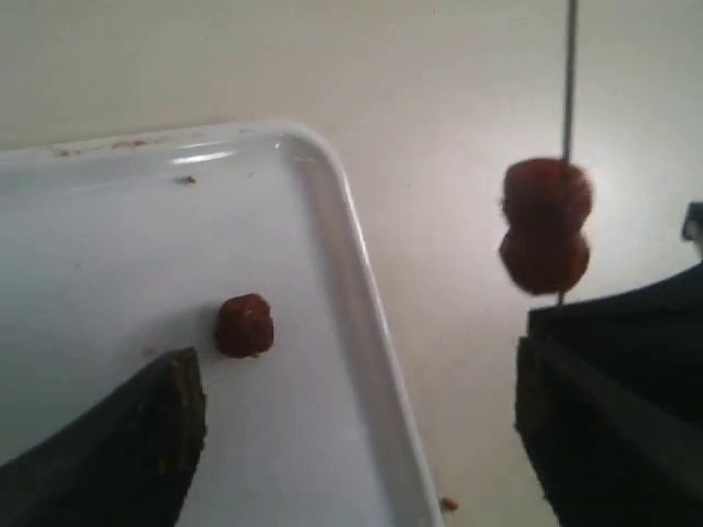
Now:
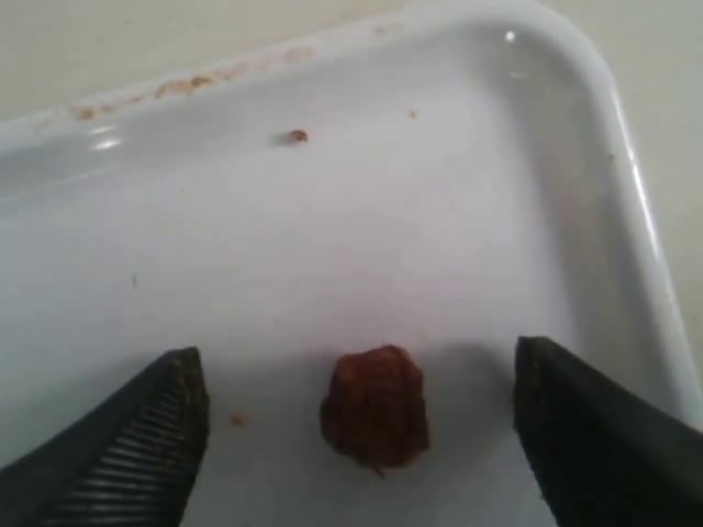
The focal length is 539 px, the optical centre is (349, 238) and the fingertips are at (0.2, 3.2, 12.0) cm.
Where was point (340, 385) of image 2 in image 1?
[230, 313]
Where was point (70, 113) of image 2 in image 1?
[52, 152]
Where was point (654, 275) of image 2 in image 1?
[363, 255]
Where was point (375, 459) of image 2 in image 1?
[253, 349]
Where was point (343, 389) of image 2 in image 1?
[234, 314]
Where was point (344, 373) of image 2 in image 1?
[232, 307]
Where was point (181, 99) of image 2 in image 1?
[127, 152]
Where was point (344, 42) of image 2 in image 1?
[222, 133]
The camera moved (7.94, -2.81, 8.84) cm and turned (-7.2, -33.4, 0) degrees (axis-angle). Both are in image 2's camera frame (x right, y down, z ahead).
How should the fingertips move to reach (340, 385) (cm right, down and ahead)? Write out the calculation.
In image 1: (230, 313)
Lens distortion: small
Without the rotation = (230, 313) rotated by (7.2, 33.4, 0) degrees = (555, 245)
Shift in x = 555 - 340 = 215 px
Pixels from centre = 555 - 349 = 206 px
Depth = (focal length * move right - pixels from centre * move ahead) / shift = (539 * 7.94 - 206 * 8.84) / 215 = (4279.66 - 1821.04) / 215 = 2458.62 / 215 = 11.4 cm
Right of the camera = (x - centre x) * depth / focal length = (340 - 349) * 11.4 / 539 = -0.2 cm
Down from the camera = (y - centre y) * depth / focal length = (385 - 238) * 11.4 / 539 = 3.1 cm
Offset = (right, down, depth) - fingertips = (-0.2, 3.1, 11.4) - (0.2, 3.2, 12.0) = (-0.4, -0.1, -0.6) cm
Is that point where the fingertips would close? yes
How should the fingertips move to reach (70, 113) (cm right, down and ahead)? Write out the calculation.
In image 1: (52, 152)
Lens distortion: small
Without the rotation = (52, 152) rotated by (7.2, 33.4, 0) degrees = (389, 94)
Shift in x = 389 - 70 = 319 px
Pixels from centre = 389 - 349 = 40 px
Depth = (focal length * move right - pixels from centre * move ahead) / shift = (539 * 7.94 - 40 * 8.84) / 319 = (4279.66 - 353.6) / 319 = 3926.06 / 319 = 12.3 cm
Right of the camera = (x - centre x) * depth / focal length = (70 - 349) * 12.3 / 539 = -6.4 cm
Down from the camera = (y - centre y) * depth / focal length = (113 - 238) * 12.3 / 539 = -2.9 cm
Offset = (right, down, depth) - fingertips = (-6.4, -2.9, 12.3) - (0.2, 3.2, 12.0) = (-6.6, -6.1, 0.3) cm
Is that point where the fingertips would close? no
